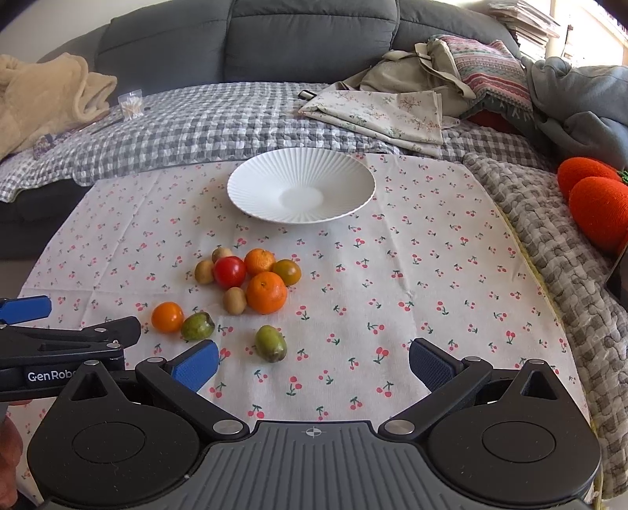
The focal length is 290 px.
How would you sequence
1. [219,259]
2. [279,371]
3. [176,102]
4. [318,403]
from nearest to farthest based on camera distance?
[318,403] < [279,371] < [219,259] < [176,102]

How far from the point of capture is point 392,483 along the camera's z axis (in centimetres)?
4.1

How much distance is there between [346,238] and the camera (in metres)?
0.389

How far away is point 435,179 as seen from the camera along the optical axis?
48.3 centimetres

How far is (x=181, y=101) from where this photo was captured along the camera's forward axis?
2.325 feet

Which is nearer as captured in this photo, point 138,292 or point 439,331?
point 439,331

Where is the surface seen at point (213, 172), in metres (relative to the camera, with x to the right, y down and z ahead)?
(-0.188, -0.184, 0.500)

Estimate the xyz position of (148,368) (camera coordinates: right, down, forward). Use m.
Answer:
(-0.053, 0.031, 0.079)

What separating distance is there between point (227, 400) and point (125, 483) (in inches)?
8.97

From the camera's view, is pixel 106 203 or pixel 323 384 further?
pixel 106 203

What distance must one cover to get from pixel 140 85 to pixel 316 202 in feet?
3.171

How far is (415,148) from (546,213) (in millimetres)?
285

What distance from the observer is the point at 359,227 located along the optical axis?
16.05 inches

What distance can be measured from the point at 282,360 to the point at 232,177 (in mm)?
286

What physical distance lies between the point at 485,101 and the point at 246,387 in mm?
784

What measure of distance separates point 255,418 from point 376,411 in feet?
0.353

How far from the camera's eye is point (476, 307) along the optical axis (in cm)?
30.8

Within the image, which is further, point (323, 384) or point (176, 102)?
point (176, 102)

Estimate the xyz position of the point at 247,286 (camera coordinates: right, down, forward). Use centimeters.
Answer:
(-7.0, 1.5, 30.1)

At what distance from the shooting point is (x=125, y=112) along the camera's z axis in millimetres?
594

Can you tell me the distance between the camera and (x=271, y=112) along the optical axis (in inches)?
22.56

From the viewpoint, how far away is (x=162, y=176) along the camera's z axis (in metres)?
0.504

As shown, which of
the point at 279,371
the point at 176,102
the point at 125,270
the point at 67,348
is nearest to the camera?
the point at 67,348
